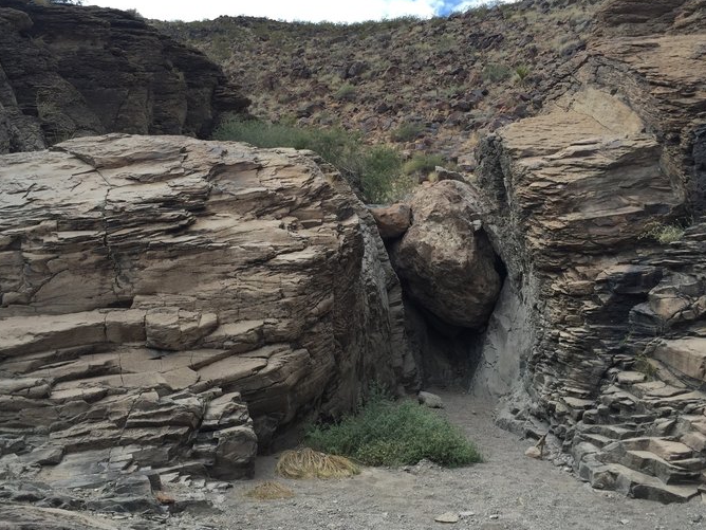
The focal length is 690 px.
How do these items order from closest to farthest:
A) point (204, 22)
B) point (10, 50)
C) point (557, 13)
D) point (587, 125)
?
point (587, 125) → point (10, 50) → point (557, 13) → point (204, 22)

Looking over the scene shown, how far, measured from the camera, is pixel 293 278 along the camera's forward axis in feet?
34.8

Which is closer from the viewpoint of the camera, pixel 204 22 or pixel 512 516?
pixel 512 516

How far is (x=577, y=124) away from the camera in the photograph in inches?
526

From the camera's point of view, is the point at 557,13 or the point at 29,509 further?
the point at 557,13

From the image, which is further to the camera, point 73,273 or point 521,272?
point 521,272

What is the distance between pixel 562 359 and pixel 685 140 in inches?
166

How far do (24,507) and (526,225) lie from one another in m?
9.61

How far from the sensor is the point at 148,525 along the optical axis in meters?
6.30

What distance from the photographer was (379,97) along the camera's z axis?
31.7m

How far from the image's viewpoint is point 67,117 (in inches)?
670

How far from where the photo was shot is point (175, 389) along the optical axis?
922cm

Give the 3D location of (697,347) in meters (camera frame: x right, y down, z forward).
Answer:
(4.68, 1.12, 9.57)

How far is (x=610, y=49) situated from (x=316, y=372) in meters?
8.85

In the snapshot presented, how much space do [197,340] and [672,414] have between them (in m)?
6.58

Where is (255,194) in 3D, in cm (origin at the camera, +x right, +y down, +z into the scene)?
(-166, -120, 1163)

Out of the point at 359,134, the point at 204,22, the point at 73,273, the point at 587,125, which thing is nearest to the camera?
the point at 73,273

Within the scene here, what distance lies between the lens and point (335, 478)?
922 centimetres

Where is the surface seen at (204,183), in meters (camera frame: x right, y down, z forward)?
(-2.49, -1.37, 11.49)

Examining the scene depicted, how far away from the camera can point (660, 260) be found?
10.9 m

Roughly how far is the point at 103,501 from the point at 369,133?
23782 millimetres

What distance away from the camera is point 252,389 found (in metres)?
9.76

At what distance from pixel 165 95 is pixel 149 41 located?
162cm
